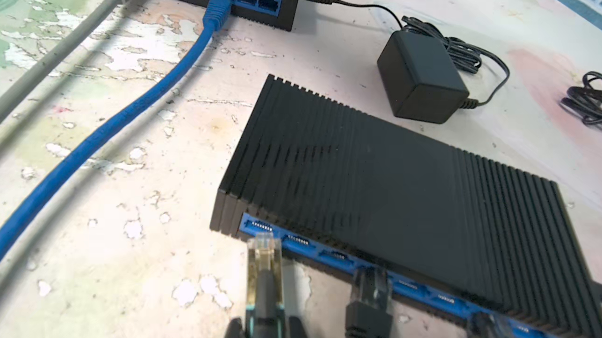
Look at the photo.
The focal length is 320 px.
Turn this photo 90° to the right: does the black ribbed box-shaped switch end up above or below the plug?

below

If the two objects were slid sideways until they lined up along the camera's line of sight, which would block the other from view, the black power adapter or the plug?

the plug

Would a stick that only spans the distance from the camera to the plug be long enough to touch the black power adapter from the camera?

no

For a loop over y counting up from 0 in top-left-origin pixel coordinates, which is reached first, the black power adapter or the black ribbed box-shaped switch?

the black power adapter

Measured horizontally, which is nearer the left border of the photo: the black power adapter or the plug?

the plug

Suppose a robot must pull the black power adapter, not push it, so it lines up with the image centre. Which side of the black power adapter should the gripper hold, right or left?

left

